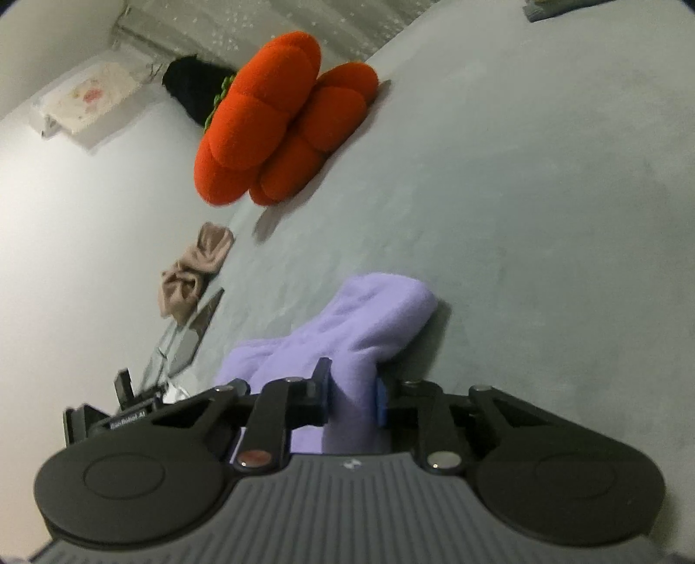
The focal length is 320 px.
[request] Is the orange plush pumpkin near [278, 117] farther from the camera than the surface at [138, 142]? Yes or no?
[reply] No
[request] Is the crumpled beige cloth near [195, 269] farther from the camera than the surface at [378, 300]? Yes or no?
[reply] Yes
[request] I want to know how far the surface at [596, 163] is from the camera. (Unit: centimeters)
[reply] The camera sees the surface at [596, 163] at a depth of 10.9 centimeters.
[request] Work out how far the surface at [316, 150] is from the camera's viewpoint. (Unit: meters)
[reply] The camera sees the surface at [316, 150] at a depth of 0.514 meters.
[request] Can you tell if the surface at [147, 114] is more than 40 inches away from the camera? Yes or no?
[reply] Yes
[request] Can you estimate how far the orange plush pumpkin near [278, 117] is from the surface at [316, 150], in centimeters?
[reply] The actual distance between the surface at [316, 150] and the orange plush pumpkin near [278, 117] is close to 9.2 centimeters.
